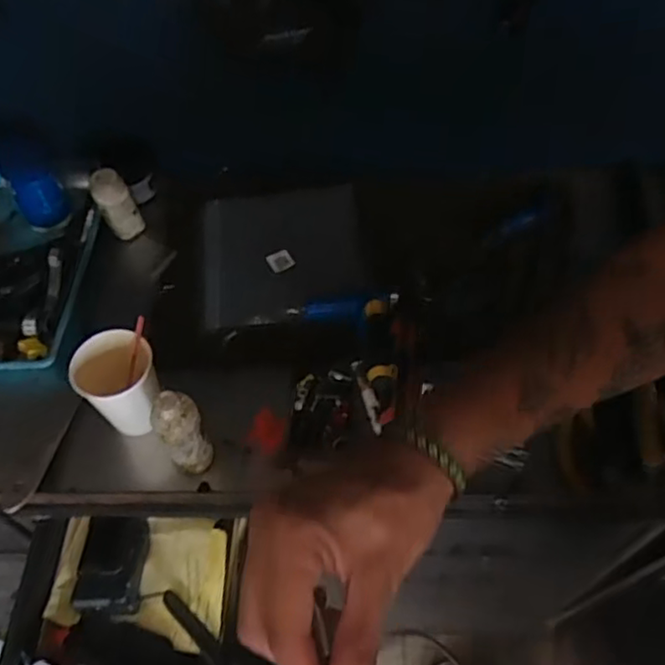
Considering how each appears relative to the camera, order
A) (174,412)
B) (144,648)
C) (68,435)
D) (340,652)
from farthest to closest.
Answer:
(144,648) > (68,435) > (174,412) > (340,652)

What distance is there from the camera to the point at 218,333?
0.701 metres

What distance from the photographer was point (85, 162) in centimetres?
79.1

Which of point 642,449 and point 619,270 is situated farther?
point 642,449

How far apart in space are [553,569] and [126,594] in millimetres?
559

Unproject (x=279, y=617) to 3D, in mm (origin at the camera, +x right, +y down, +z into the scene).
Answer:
(-24, 128, 292)

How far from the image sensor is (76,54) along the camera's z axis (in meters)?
0.675

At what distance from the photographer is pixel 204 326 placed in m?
0.717

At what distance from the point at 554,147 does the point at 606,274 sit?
487 mm

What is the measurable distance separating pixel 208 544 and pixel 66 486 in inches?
7.95

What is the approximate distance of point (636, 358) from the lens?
0.366m

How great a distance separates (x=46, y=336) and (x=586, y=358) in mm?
534

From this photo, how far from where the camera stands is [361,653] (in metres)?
0.289

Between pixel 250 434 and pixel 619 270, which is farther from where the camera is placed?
pixel 250 434

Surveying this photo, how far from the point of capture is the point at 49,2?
0.622 metres

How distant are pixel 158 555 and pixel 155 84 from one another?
1.783 ft

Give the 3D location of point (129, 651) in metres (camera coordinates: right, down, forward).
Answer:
(-0.221, 0.347, 0.712)

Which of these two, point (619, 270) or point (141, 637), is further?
point (141, 637)

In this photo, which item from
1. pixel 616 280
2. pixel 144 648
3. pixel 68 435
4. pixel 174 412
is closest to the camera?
pixel 616 280

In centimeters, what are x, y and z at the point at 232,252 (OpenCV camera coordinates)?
(-11.5, -9.2, 75.5)

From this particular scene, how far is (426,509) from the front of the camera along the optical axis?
320mm

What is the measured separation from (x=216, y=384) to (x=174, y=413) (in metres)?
0.142

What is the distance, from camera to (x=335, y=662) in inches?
11.22
